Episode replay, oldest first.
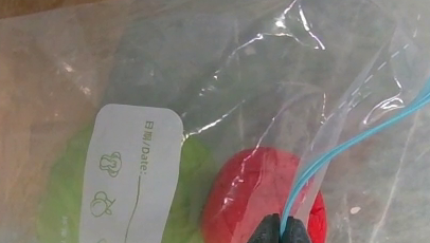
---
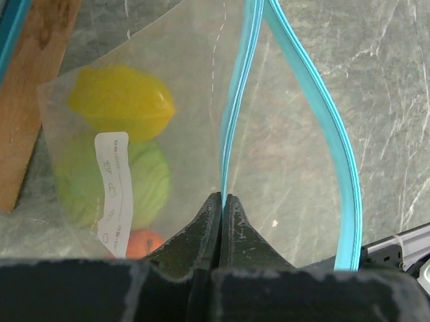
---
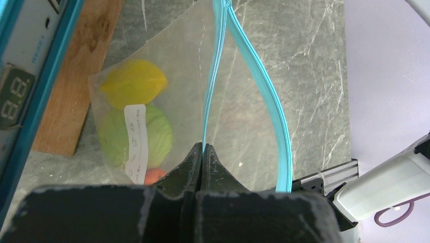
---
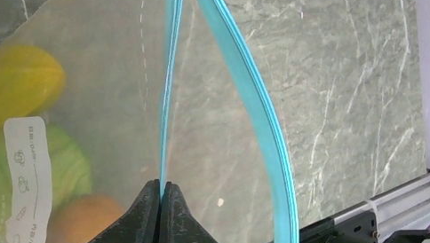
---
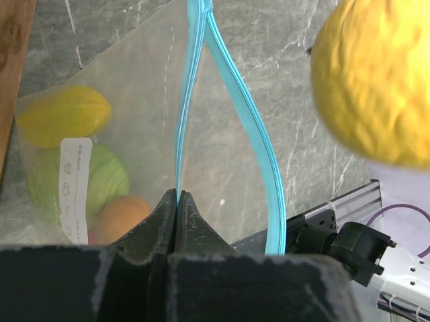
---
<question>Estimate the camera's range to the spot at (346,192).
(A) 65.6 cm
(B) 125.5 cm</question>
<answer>A</answer>
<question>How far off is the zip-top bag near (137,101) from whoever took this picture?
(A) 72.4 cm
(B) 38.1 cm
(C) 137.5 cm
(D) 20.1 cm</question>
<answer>B</answer>
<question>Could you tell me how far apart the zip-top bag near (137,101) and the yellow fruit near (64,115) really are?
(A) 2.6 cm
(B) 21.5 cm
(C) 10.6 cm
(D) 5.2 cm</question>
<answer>C</answer>
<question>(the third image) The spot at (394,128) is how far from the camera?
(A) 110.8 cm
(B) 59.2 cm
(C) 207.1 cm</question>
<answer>B</answer>
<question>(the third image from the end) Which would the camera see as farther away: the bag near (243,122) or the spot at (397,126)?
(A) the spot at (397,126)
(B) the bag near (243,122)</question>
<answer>A</answer>
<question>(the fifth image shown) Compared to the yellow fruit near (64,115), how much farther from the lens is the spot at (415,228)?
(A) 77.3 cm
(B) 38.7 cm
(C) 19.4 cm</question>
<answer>B</answer>
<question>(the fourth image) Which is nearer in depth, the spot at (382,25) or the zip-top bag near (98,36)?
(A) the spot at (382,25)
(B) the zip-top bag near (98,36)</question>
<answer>B</answer>
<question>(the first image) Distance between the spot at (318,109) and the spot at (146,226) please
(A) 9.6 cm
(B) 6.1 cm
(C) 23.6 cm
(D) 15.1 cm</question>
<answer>D</answer>
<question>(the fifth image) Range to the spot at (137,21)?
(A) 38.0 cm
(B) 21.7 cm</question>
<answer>A</answer>
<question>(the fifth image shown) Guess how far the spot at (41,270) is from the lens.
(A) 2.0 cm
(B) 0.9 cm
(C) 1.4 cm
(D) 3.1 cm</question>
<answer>D</answer>
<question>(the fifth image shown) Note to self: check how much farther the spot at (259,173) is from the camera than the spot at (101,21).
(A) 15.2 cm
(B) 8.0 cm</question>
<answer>A</answer>
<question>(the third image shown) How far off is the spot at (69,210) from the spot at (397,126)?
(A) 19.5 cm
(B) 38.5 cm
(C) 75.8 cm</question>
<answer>C</answer>
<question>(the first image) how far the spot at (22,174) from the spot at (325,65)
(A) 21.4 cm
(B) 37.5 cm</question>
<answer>A</answer>
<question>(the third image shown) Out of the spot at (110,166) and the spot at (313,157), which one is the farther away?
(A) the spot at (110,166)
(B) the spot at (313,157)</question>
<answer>B</answer>
